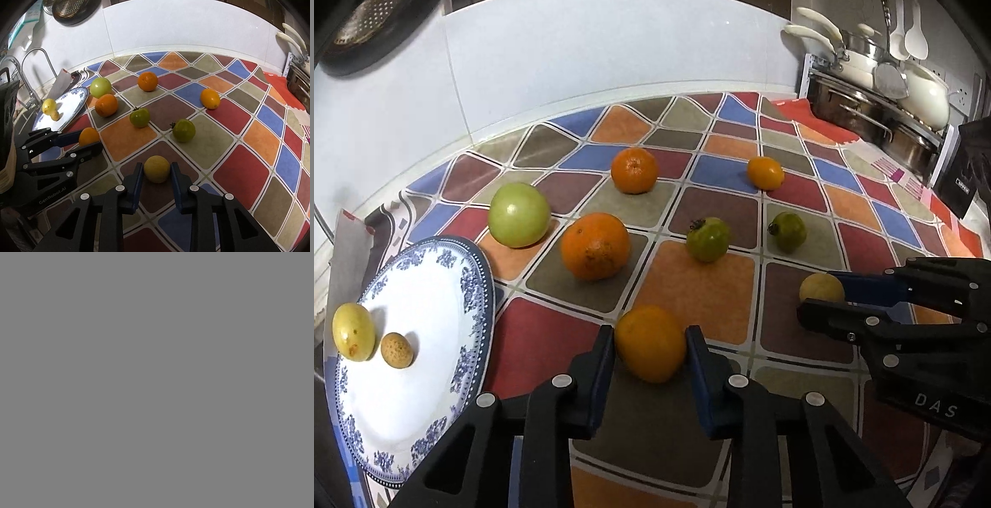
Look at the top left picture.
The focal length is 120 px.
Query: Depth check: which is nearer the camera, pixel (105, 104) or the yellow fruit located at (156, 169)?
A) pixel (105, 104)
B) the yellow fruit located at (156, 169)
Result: B
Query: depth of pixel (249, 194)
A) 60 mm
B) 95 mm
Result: B
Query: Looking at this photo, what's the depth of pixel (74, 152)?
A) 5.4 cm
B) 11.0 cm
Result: B
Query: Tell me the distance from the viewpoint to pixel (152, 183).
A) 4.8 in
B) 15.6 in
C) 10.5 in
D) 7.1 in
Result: A
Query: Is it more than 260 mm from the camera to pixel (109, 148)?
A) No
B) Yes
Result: A
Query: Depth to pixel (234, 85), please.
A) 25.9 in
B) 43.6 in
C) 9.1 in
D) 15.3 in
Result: C
